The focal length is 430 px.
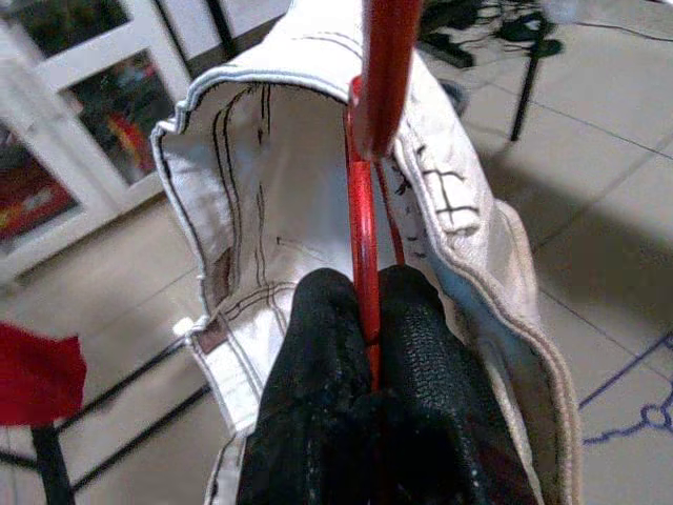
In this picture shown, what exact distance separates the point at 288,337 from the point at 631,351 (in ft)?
3.168

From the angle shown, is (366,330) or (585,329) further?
(585,329)

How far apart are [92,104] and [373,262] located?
1.178m

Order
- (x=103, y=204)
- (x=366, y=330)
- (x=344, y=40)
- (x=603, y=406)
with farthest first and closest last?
(x=103, y=204)
(x=603, y=406)
(x=344, y=40)
(x=366, y=330)

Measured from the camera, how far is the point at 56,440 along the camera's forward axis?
830 millimetres

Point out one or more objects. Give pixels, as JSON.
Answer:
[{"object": "red hanger", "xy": [364, 226]}]

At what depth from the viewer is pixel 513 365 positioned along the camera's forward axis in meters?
0.080

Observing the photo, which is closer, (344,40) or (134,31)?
(344,40)

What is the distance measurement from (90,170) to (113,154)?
7.1 centimetres

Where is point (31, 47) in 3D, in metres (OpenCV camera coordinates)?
(-0.629, -0.428, 0.910)

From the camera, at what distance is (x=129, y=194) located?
1.227 metres

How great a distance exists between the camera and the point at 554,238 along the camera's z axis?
99.0cm

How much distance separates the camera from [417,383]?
0.202 ft

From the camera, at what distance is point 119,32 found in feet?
3.159

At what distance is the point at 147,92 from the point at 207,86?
113.5 cm

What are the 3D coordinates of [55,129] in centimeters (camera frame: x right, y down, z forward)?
(-65.5, -28.8, 102.5)

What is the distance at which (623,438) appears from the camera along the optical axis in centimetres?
72.8

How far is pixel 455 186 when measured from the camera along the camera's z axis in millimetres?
88
